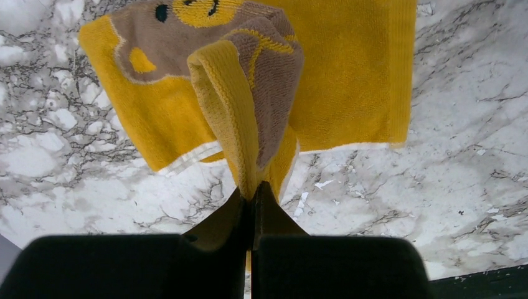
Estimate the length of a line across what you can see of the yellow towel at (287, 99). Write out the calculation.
Actual size: about 22.9 cm
Endpoints: (111, 99), (410, 99)
Apparent size = 410 - 111 = 299 px
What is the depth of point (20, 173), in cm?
32.9
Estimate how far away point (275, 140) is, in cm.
13.0
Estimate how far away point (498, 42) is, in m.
0.175
